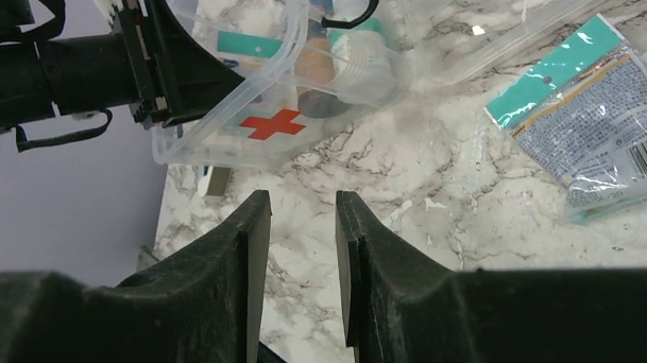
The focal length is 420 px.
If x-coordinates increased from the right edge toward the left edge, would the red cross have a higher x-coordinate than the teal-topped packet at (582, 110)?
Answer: Yes
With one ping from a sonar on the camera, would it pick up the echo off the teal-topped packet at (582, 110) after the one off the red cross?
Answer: No
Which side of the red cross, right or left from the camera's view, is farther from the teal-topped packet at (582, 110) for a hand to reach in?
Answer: Left
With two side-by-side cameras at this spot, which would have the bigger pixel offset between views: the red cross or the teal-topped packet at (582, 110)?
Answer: The teal-topped packet
